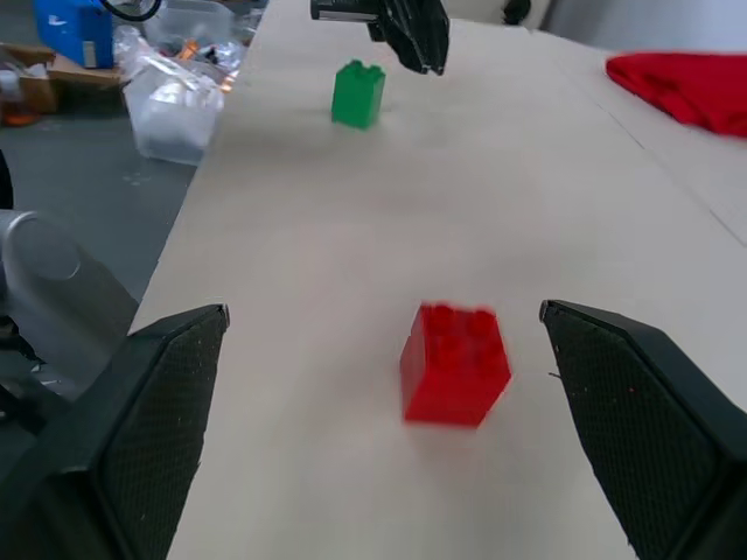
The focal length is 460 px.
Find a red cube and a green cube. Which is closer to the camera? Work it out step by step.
Red cube: pixel (454, 363), depth ≈ 16.2 cm
Green cube: pixel (356, 93), depth ≈ 34.7 cm
Compare the depths: 16.2 < 34.7
Answer: red cube
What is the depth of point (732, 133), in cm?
52.8
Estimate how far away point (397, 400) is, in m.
0.196
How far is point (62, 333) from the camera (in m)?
0.387
